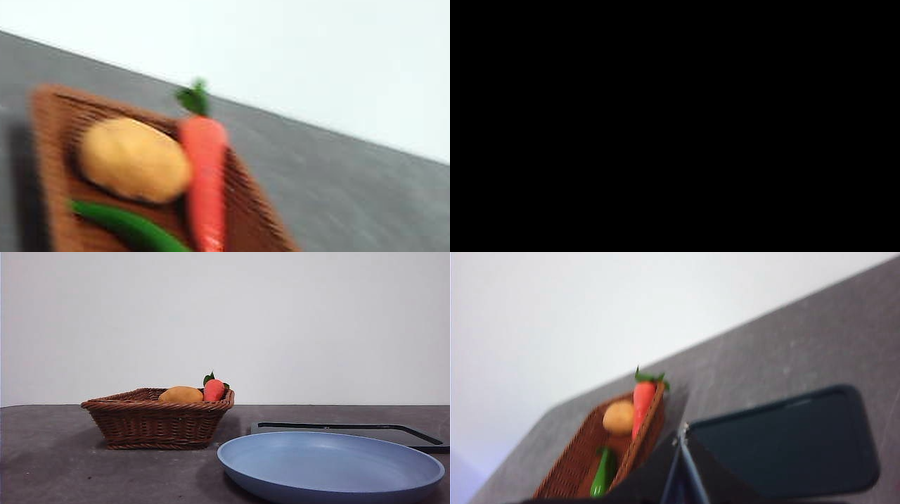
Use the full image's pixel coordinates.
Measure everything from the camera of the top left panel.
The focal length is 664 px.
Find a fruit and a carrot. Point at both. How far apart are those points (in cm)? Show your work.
Fruit: at (133, 157), depth ≈ 51.2 cm
Carrot: at (206, 201), depth ≈ 52.7 cm
Offset in the image plane ≈ 6.7 cm
Depth offset = 52.7 − 51.2 = 1.5 cm
Total distance = √(offset in the image plane² + depth offset²) = √(6.7² + 1.5²) = 6.9 cm
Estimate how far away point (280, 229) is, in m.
0.503
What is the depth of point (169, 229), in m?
0.538
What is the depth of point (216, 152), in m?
0.554
